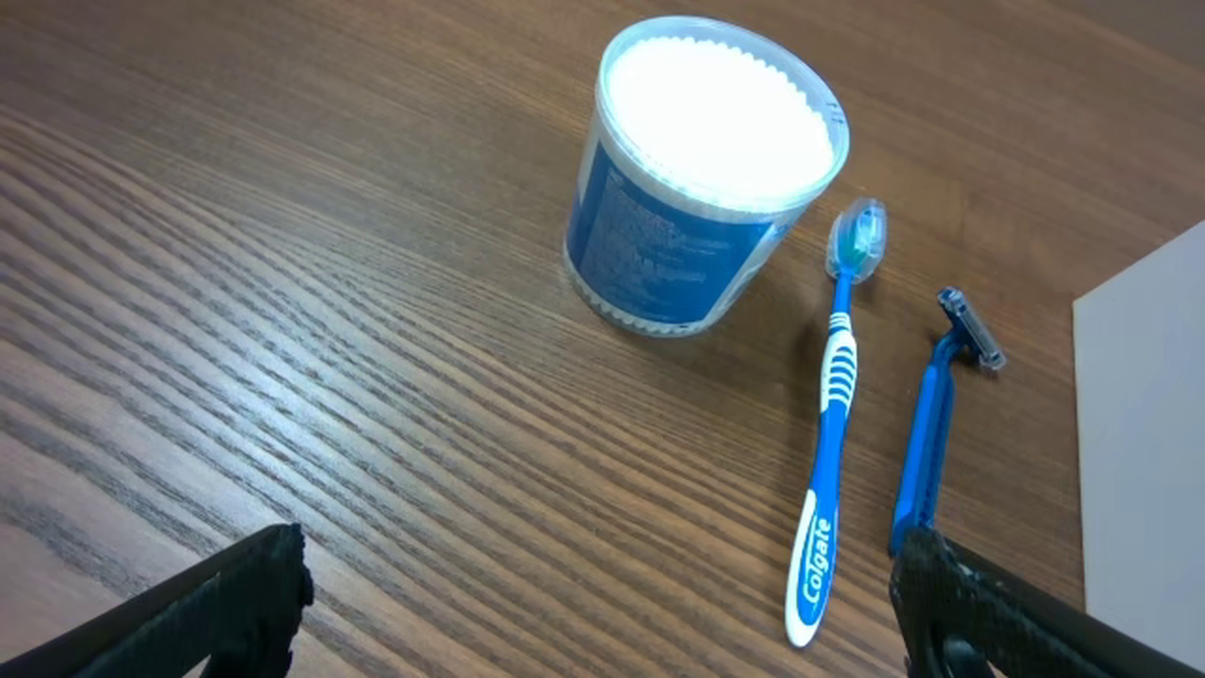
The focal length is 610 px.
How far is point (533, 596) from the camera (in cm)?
18.2
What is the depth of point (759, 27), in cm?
37.1
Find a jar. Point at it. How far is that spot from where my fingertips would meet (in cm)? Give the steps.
Where the fingertips would meet: pixel (597, 556), depth ≈ 9.5 cm
Jar: pixel (706, 170), depth ≈ 17.7 cm
Forward = object depth - fingertip depth = 17.7 - 9.5 = 8.2 cm
Right of the fingertips ≈ 3.1 cm
Down from the fingertips ≈ -8.3 cm
Total distance = √(forward² + right² + down²) = √(8.2² + 3.1² + (-8.3)²) = 12.1 cm
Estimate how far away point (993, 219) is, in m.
0.322
